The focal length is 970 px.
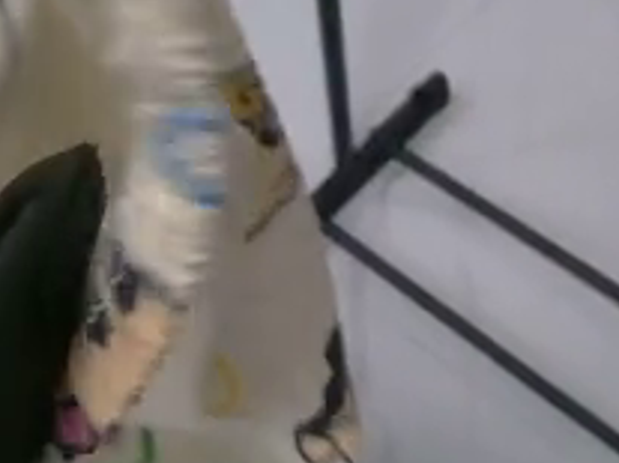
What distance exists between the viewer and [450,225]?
121.3cm

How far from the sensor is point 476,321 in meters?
1.148

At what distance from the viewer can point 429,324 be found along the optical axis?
115.0cm

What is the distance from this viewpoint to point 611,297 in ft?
3.768

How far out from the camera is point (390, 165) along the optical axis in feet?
4.136

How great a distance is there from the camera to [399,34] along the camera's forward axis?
1370 mm

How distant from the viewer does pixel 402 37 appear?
1367 mm

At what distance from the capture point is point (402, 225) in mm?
1218
